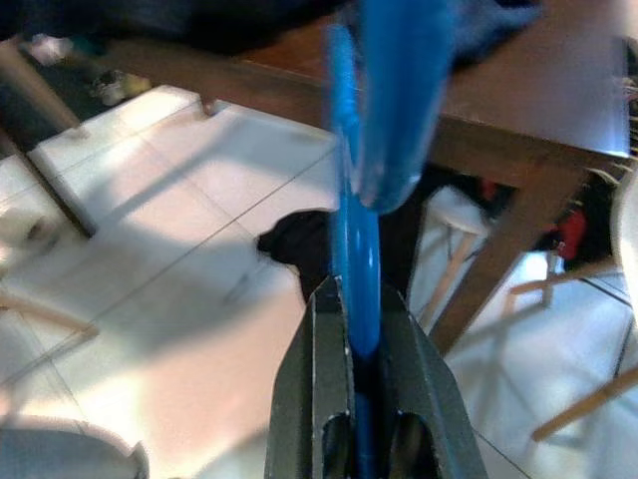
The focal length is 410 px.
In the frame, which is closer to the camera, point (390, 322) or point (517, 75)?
point (390, 322)

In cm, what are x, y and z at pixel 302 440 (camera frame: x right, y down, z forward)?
(-0.3, 3.2, 6.2)

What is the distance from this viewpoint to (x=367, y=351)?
76 millimetres

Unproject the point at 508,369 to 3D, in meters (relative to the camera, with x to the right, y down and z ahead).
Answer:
(0.413, 0.298, 0.873)

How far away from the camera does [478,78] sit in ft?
1.267

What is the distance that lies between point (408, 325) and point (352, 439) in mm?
25

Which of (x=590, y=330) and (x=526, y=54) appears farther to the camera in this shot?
(x=590, y=330)

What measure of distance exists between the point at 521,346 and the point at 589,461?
9.20 inches

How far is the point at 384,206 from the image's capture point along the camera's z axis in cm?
6.4

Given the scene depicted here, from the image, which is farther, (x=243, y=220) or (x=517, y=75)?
(x=243, y=220)

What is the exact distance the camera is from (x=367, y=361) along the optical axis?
7.6 cm

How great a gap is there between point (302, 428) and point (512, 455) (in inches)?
35.66

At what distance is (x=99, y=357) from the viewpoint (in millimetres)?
929

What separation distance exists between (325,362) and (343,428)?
1.2 cm

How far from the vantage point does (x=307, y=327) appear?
8.4 cm

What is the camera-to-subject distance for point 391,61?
48mm

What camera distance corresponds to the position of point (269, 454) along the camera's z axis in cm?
6.6
